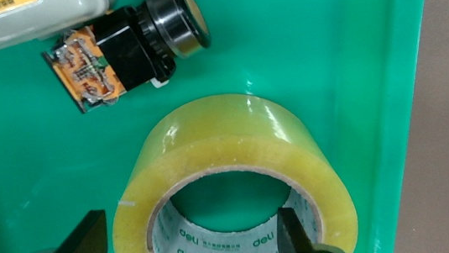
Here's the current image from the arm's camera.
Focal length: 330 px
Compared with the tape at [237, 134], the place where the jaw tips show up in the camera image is lower.
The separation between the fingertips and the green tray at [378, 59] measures 118 mm.
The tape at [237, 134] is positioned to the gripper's right.
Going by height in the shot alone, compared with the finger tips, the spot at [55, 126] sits higher.
